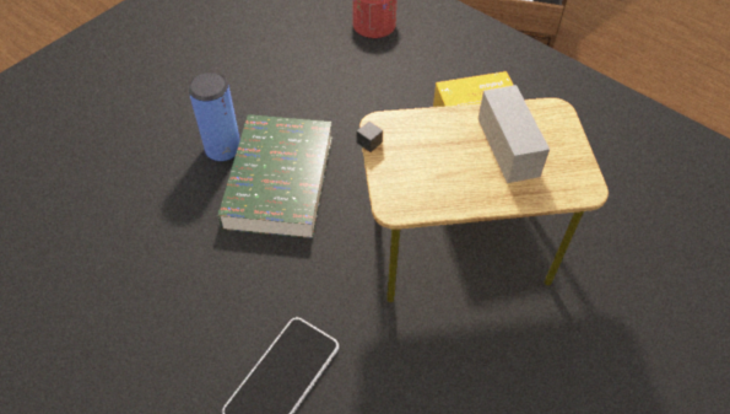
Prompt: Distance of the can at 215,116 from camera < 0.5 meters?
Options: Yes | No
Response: No

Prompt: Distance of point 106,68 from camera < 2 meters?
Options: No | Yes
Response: Yes

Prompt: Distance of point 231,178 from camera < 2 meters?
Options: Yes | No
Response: Yes

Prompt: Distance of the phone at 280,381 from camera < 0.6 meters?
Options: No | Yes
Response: No

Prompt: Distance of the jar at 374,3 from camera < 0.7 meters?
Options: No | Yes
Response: No

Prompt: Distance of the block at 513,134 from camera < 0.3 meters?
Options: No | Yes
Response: No

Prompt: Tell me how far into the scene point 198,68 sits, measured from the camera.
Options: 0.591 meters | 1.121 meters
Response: 1.121 meters

